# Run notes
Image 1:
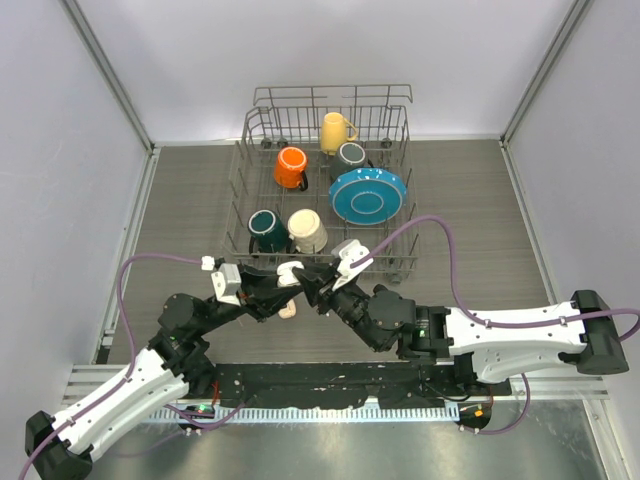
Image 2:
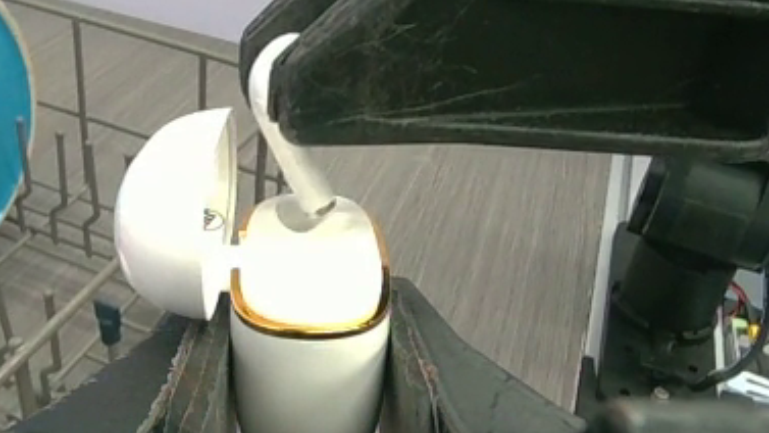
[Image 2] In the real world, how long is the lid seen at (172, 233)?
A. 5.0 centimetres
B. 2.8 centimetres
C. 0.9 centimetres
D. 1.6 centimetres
B.
